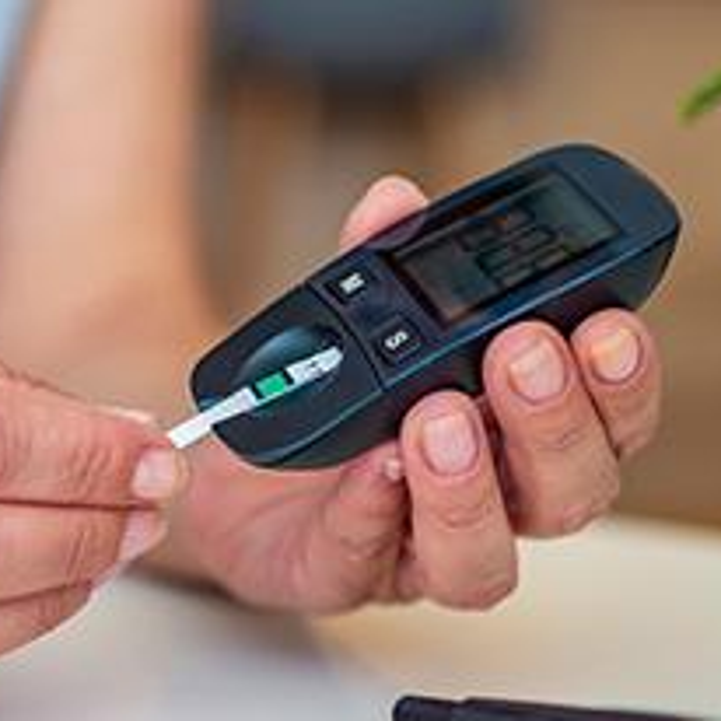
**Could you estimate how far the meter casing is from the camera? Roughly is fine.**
0.89 meters

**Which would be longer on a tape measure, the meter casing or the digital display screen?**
The meter casing

